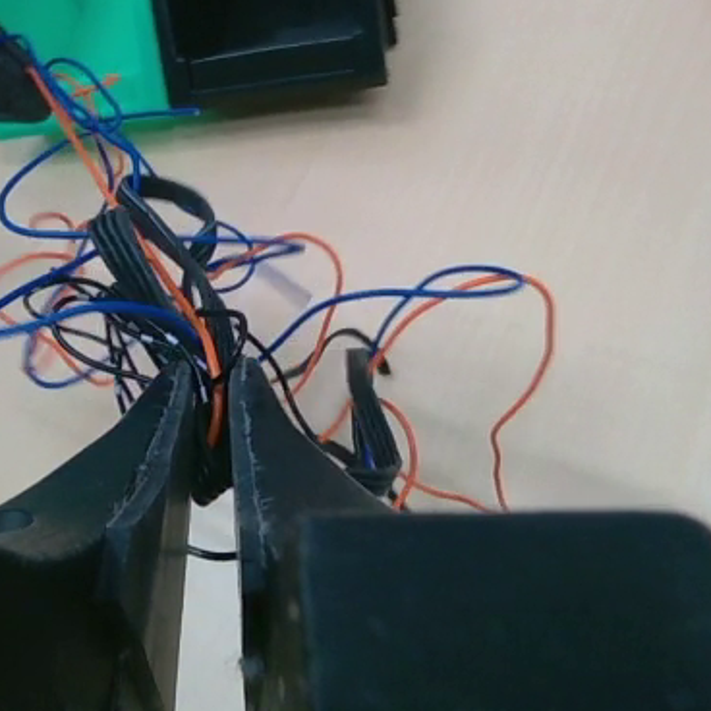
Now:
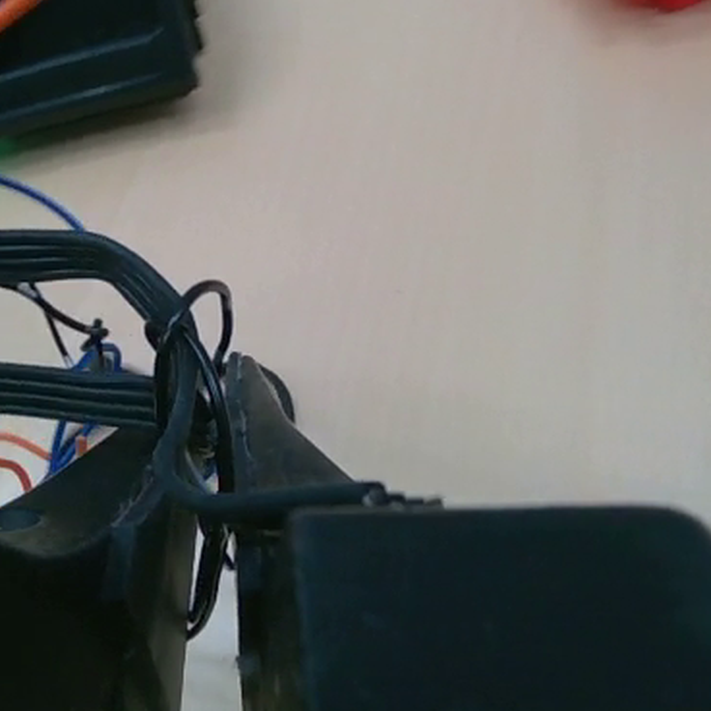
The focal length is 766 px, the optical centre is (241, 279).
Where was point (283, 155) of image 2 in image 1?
[453, 156]
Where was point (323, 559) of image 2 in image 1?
on the gripper
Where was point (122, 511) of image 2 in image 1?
on the gripper
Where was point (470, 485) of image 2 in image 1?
[568, 476]
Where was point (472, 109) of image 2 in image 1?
[642, 135]
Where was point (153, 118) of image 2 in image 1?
[341, 105]
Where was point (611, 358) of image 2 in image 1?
out of view
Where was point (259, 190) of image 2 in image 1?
[427, 185]
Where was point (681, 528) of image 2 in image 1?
on the gripper
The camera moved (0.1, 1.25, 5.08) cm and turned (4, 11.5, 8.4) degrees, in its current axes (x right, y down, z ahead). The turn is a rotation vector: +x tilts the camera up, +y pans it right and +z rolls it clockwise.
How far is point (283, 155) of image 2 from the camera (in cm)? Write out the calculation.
Match in image 1: (453, 156)
Lens distortion: small
Corrected for the turn = (453, 156) rotated by (-4, -11.5, -8.4) degrees = (278, 196)
Disparity in y = 196 - 155 = 41 px
Pixels from centre = 196 - 279 = -83 px
Depth = (focal length * move down - pixels from centre * move ahead) / disparity = (766 * 1.25 - (-83) * 5.08) / 41 = (957.5 - (-421.64)) / 41 = 1379.14 / 41 = 33.6 cm
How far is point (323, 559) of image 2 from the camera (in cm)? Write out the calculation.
Match in image 1: it moves with the camera, so can't triangulate
Depth by eye ~ 3.3 cm
